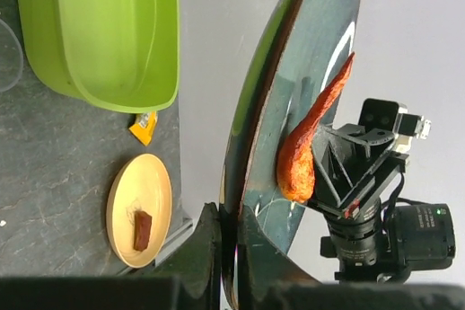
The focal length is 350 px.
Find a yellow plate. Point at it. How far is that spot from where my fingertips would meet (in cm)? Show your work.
Where the fingertips would meet: at (230, 212), depth ≈ 14.9 cm
Yellow plate: at (142, 185), depth ≈ 64.9 cm
Forward = object depth − fingertip depth = 64.9 − 14.9 = 50.0 cm
Right of the fingertips ≈ -17.1 cm
Down from the fingertips ≈ 1.6 cm
Total distance = √(forward² + right² + down²) = √(50.0² + (-17.1)² + 1.6²) = 52.9 cm
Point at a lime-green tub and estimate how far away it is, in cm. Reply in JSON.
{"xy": [100, 10], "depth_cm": 52.1}
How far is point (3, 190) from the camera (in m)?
0.38
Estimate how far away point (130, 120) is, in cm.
61.5
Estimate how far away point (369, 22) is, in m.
0.70
